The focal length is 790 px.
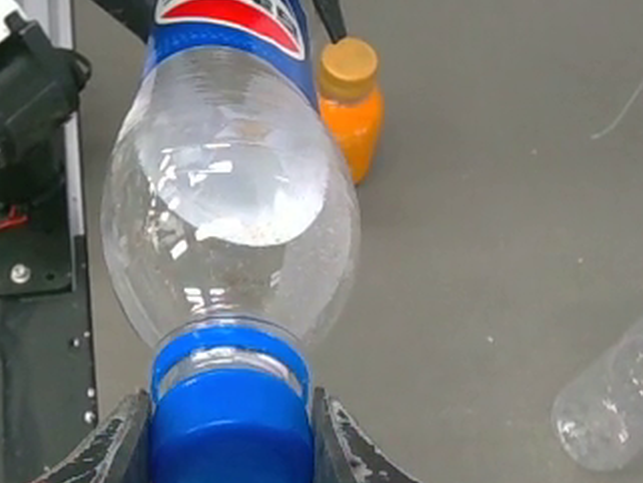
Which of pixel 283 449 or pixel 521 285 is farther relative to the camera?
pixel 521 285

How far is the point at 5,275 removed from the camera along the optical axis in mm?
547

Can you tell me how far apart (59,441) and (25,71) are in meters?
0.238

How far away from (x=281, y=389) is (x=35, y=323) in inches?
17.59

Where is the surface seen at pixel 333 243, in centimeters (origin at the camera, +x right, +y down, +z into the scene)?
(0.2, 0.1, 17.4)

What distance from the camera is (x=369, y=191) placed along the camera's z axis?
638mm

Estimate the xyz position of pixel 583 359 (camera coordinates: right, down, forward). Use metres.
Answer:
(0.192, 0.088, 0.586)

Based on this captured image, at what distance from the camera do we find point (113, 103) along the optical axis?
65.3cm

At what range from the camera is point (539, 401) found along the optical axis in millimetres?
563

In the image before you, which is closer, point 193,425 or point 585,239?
point 193,425

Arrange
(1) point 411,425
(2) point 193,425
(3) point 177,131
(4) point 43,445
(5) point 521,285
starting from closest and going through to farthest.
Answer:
1. (2) point 193,425
2. (3) point 177,131
3. (4) point 43,445
4. (1) point 411,425
5. (5) point 521,285

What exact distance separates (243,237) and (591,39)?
681 mm

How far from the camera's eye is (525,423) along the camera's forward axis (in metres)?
0.553

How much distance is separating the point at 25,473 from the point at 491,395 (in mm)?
323

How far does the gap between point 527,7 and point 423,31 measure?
11.0cm

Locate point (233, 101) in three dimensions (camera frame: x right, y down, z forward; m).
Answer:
(-0.020, -0.031, 0.177)

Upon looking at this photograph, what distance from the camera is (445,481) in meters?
0.523

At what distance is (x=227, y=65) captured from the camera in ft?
0.620

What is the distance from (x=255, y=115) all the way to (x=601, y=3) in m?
0.702

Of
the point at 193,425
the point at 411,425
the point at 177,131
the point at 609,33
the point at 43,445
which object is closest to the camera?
the point at 193,425

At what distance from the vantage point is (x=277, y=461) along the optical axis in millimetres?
130

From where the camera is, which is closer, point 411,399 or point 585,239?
point 411,399

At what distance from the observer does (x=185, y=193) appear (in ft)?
0.533
